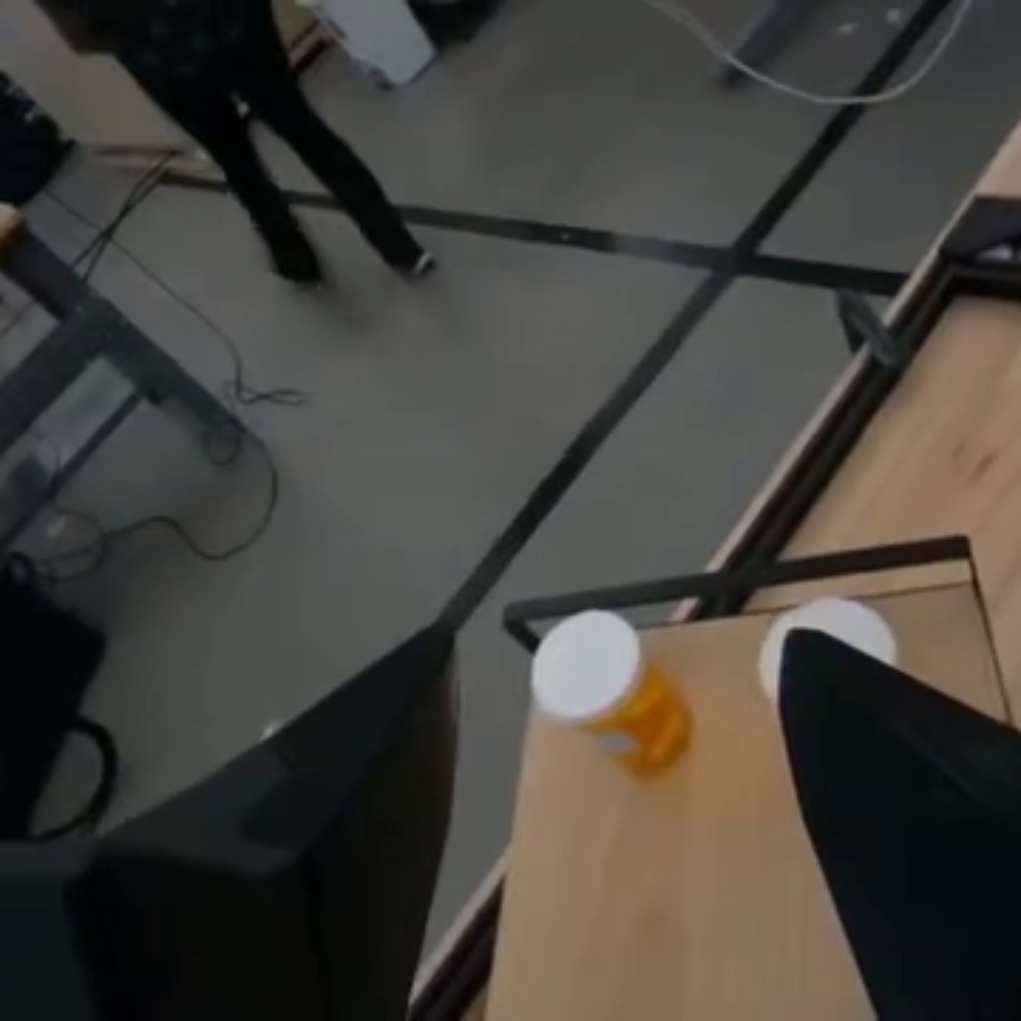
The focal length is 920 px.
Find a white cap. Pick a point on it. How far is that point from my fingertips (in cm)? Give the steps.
Where the fingertips would meet: at (635, 679), depth: about 11.0 cm
White cap: at (591, 656), depth: about 34.6 cm
Ahead = object depth - fingertip depth = 34.6 - 11.0 = 23.6 cm
Right of the fingertips: about 0.5 cm
Down from the fingertips: about 3.3 cm
Straight-line distance = sqrt(ahead^2 + right^2 + down^2) = sqrt(23.6^2 + 0.5^2 + 3.3^2) = 23.8 cm
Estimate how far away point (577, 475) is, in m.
1.99
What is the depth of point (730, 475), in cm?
178.6
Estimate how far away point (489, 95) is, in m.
3.42
